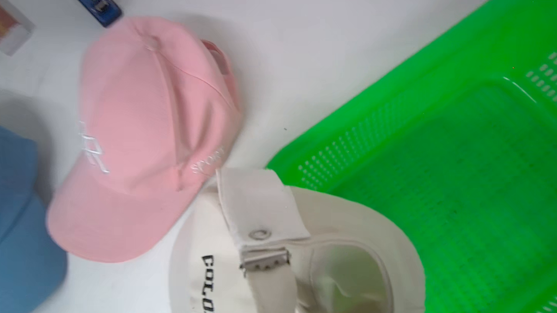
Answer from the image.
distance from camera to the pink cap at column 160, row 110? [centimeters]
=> It's 24.6 centimeters away.
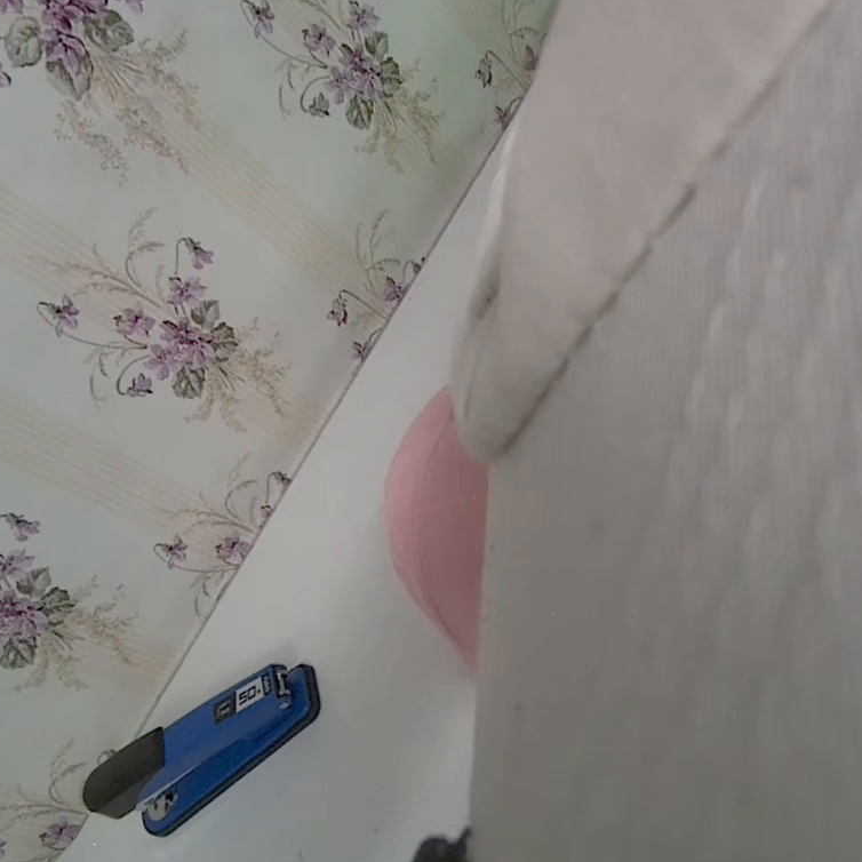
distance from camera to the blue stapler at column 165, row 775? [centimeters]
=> It's 47.7 centimeters away.
